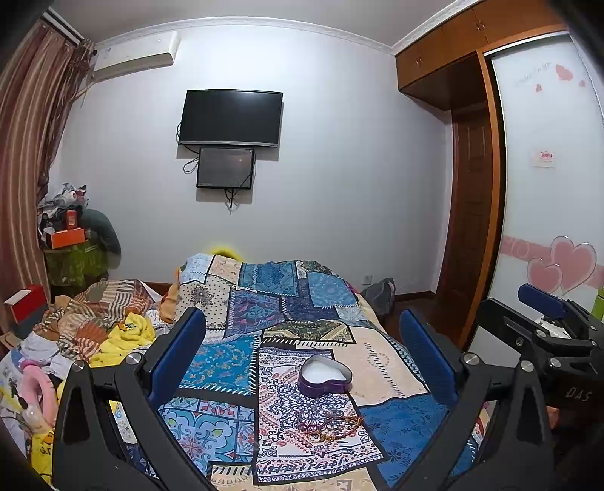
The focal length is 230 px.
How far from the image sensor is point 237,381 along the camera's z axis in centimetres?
37.2

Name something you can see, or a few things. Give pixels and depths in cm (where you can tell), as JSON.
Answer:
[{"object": "bracelets", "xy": [330, 422]}, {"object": "patchwork bedspread", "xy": [223, 362], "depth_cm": 42.1}, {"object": "purple heart box", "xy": [325, 375], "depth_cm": 38.8}]

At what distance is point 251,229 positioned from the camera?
1.680m

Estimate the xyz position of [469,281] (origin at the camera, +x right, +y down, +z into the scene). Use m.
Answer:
(1.496, 0.344, 1.673)

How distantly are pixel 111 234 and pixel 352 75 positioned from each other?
2.332m

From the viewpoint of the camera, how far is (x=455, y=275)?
1866 mm

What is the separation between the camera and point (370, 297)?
5.629ft

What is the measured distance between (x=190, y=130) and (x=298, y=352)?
5.115ft

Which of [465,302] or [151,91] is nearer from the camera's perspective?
[151,91]

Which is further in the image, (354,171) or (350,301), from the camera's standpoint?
(354,171)

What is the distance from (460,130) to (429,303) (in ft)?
5.914

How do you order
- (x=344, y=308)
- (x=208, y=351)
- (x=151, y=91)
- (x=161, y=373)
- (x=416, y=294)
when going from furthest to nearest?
(x=416, y=294)
(x=151, y=91)
(x=344, y=308)
(x=208, y=351)
(x=161, y=373)

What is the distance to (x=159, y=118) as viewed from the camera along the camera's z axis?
4.376 feet

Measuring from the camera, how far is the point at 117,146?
1.282 m

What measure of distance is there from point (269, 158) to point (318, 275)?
0.995m

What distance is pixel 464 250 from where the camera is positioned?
1.762m

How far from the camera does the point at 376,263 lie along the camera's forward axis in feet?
6.523

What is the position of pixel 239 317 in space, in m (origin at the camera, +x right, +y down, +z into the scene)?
(-0.215, 0.252, 0.741)
